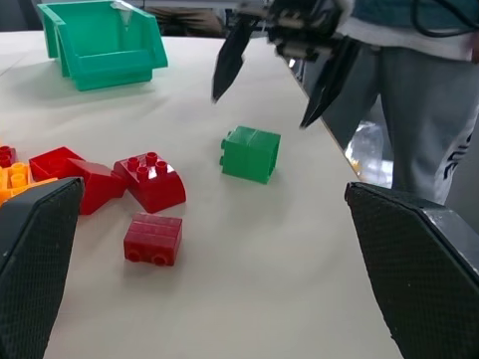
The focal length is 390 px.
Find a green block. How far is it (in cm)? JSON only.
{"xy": [250, 149], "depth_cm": 30.5}
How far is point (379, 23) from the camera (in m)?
0.802
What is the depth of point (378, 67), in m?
0.858
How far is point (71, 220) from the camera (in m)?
0.093
